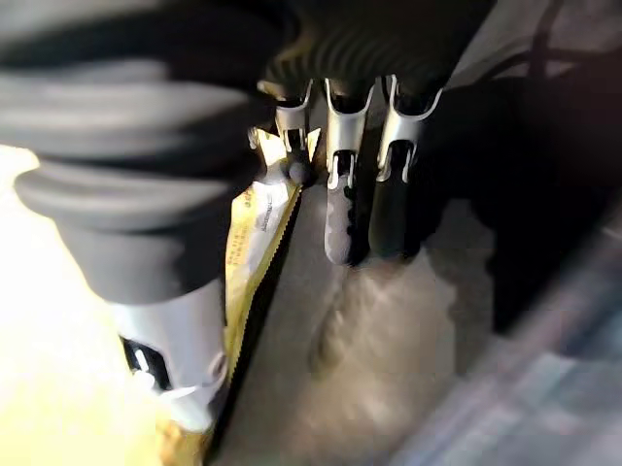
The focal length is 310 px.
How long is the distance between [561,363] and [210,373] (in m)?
0.09

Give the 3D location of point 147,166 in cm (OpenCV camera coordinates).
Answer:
(-2.3, -1.3, 4.8)

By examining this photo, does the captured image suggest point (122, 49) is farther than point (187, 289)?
No

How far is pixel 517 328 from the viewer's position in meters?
0.09

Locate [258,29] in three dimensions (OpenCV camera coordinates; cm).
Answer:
(-0.6, -3.4, 4.7)

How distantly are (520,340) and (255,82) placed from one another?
0.330ft

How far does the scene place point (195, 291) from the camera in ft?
0.22

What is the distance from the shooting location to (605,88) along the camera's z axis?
3.91 inches

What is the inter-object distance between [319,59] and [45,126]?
53 millimetres

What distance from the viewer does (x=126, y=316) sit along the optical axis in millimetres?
64

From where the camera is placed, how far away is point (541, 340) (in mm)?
88

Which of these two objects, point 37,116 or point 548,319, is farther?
point 548,319

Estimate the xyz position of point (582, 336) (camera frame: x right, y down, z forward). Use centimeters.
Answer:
(7.8, 2.4, 8.3)

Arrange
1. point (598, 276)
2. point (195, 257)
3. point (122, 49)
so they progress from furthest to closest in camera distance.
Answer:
point (598, 276) > point (195, 257) > point (122, 49)

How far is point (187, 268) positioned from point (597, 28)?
16.3cm

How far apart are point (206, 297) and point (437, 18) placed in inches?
3.01

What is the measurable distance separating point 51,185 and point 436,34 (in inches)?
3.19

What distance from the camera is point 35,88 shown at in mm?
41

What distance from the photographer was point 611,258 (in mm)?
84

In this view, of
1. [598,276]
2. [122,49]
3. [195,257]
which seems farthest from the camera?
[598,276]

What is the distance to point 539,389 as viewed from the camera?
85 mm

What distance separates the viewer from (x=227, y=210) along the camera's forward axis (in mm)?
63

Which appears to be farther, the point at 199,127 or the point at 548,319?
the point at 548,319
